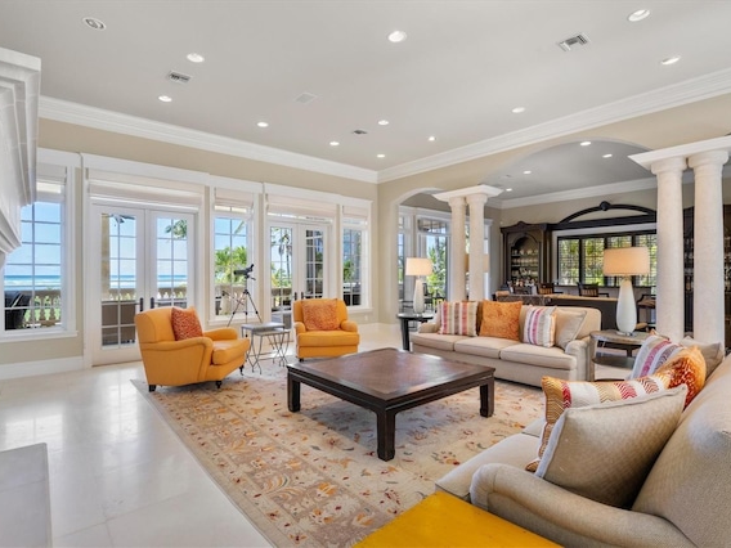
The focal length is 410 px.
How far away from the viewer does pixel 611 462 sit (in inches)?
47.7

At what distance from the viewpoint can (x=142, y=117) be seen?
518 centimetres

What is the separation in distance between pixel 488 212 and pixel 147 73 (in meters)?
9.26

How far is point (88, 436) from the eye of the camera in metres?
2.96

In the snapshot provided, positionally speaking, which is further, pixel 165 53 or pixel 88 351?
pixel 88 351

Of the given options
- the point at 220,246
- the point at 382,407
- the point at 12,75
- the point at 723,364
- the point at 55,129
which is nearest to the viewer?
the point at 12,75

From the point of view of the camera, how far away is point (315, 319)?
5.48m

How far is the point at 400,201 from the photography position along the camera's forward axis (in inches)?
310

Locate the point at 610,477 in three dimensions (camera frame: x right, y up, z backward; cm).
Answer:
(72, -60, -122)

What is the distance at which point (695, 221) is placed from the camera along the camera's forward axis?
4.49 meters

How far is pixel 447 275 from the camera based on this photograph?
10.9 meters

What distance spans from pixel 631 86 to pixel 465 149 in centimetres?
239

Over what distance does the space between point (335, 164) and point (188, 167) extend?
8.43 feet

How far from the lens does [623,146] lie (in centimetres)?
652

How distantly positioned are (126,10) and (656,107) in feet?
17.6

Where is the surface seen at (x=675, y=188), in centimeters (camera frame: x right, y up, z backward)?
(342, 95, -464)

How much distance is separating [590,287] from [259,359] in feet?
25.0

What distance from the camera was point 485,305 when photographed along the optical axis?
515cm

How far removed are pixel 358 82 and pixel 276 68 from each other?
859mm

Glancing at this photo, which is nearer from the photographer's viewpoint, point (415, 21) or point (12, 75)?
point (12, 75)

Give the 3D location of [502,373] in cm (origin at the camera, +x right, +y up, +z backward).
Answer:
(146, -107, -444)

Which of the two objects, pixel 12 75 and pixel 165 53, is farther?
pixel 165 53

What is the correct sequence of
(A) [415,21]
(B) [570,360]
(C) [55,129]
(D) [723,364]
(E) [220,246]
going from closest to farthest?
(D) [723,364], (A) [415,21], (B) [570,360], (C) [55,129], (E) [220,246]
